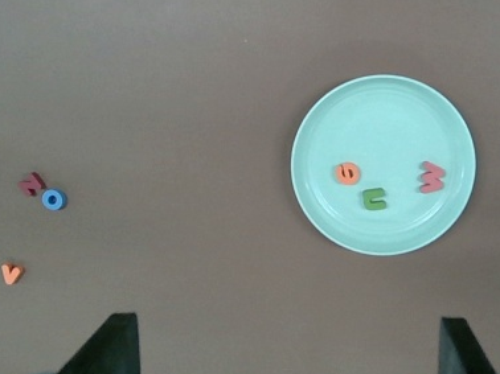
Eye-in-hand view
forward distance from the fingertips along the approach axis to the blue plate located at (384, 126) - 406 millimetres.
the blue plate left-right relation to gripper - Right.
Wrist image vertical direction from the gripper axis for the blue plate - Up.
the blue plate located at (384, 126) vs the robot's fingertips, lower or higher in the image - Higher.
